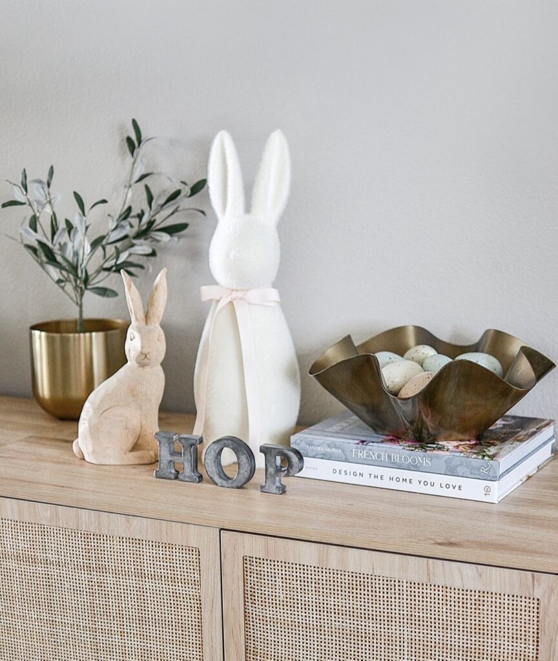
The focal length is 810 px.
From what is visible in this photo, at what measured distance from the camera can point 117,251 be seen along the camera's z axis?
1.41 metres

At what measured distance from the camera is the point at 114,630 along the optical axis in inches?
43.1

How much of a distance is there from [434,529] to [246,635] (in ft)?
0.93

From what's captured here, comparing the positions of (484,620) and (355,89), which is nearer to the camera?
(484,620)

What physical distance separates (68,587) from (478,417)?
0.61m

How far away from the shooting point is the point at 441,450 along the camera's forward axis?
1.06m

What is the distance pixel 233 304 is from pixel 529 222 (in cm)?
47

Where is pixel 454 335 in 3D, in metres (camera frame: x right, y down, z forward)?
(0.28, 0.01, 1.31)

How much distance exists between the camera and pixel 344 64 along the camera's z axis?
131 centimetres

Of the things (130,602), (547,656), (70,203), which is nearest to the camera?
(547,656)

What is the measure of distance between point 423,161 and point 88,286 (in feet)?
2.19

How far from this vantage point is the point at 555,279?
1235 mm

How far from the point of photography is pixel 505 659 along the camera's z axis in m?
0.91

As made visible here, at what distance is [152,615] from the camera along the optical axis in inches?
42.2

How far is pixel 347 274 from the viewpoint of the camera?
136 cm

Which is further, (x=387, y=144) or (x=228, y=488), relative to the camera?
(x=387, y=144)

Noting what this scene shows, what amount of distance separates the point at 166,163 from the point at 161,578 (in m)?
0.75

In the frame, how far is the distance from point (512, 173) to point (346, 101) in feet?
0.96

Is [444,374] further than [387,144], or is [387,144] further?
[387,144]

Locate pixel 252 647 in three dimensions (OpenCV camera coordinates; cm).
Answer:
(-3, 40, 102)

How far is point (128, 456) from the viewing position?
1.20 m

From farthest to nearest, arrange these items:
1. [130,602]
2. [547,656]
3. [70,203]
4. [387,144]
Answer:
[70,203] > [387,144] > [130,602] > [547,656]

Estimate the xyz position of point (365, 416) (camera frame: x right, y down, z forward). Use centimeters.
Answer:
(12, 12, 115)
